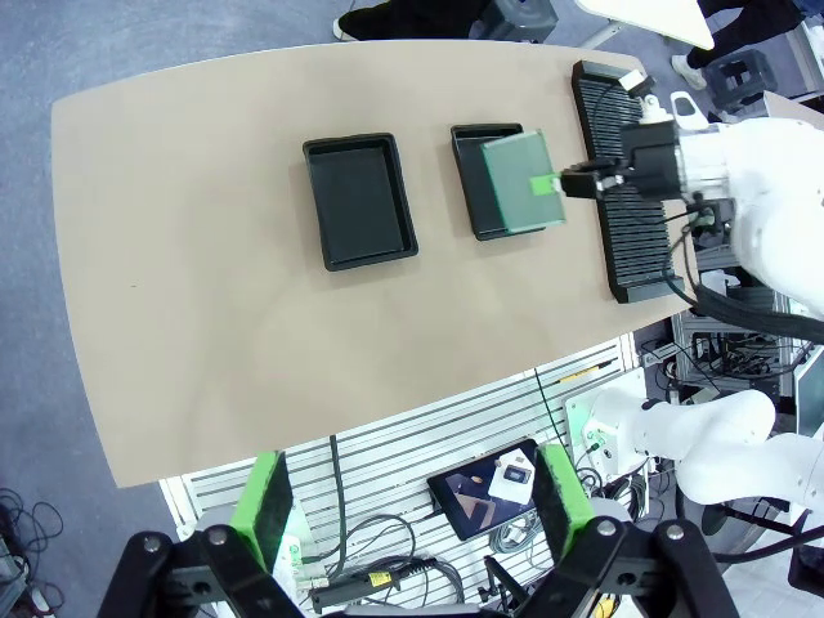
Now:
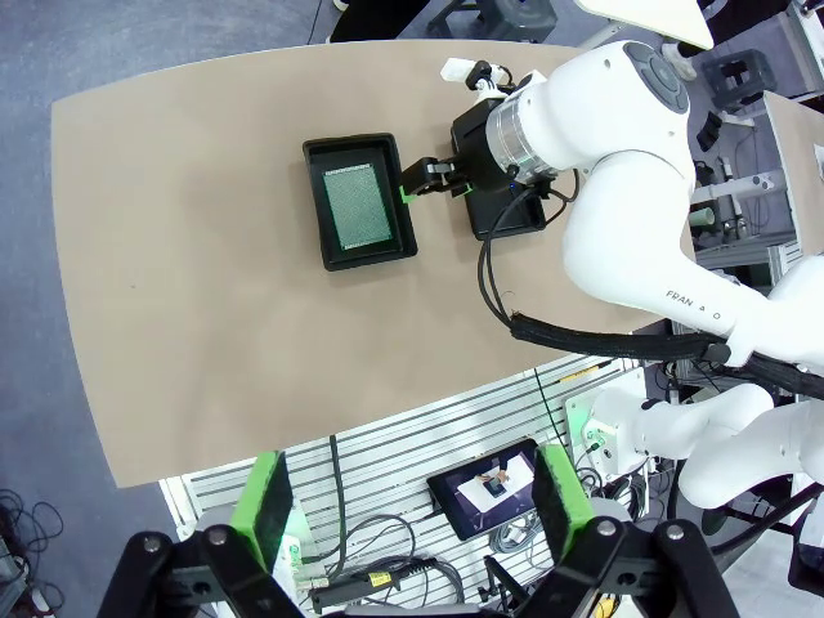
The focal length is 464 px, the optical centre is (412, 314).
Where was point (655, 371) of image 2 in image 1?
[656, 371]
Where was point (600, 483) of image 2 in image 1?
[600, 483]
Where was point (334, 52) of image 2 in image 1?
[336, 52]
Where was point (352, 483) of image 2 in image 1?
[352, 483]
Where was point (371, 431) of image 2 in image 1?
[371, 431]
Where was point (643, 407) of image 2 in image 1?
[643, 407]
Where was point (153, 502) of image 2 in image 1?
[154, 502]
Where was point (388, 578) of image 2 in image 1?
[388, 578]
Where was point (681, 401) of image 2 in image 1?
[681, 401]
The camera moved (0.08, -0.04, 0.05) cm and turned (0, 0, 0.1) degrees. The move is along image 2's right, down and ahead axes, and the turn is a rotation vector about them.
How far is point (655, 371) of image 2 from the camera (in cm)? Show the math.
Match in image 1: (656, 371)
Lens distortion: too large to triangulate
Depth ≈ 202.1 cm
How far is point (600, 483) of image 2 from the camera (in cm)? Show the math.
Match in image 1: (600, 483)
Lens distortion: too large to triangulate
Depth ≈ 95.3 cm
